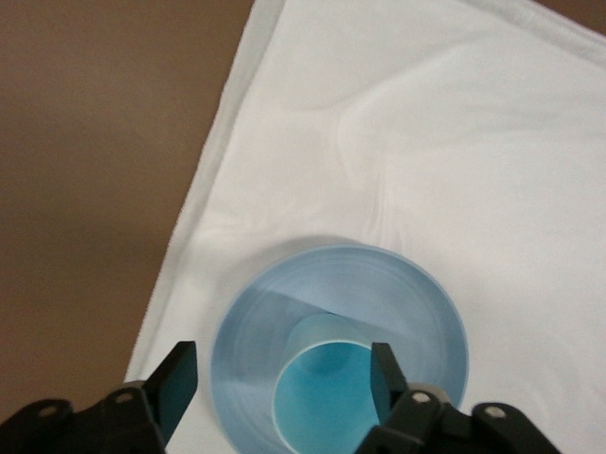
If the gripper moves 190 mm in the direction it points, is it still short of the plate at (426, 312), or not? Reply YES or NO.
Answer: NO.
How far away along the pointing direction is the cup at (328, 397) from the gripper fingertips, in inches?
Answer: 3.9 in.
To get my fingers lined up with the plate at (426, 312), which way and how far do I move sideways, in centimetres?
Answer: 10.5 cm to the right.
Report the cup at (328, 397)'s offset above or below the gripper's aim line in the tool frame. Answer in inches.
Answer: 2.8 in down.
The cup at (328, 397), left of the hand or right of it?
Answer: Right.
